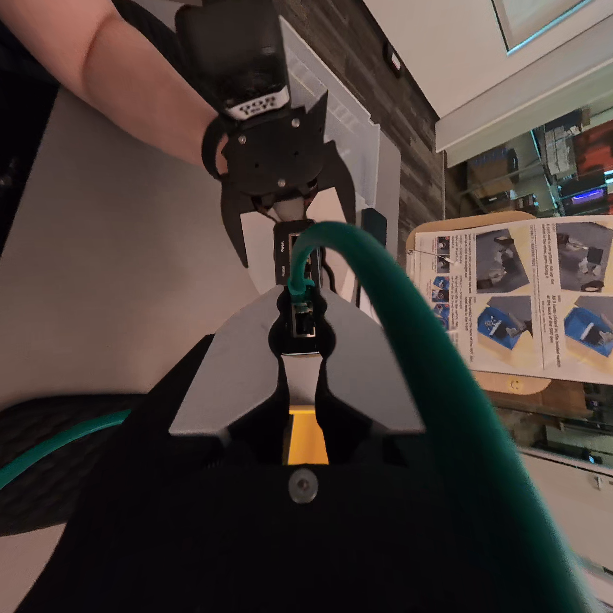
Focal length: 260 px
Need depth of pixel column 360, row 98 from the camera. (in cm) That's 207.0 centimeters.
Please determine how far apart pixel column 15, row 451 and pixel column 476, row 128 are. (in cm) My estimate is 381.0 centimeters.
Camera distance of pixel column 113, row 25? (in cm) Close to 26.8 centimeters.
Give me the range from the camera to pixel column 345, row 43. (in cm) It's about 200.7 centimeters away.
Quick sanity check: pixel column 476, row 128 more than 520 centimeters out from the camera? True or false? false
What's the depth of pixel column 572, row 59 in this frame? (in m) I'd estimate 2.212 meters.
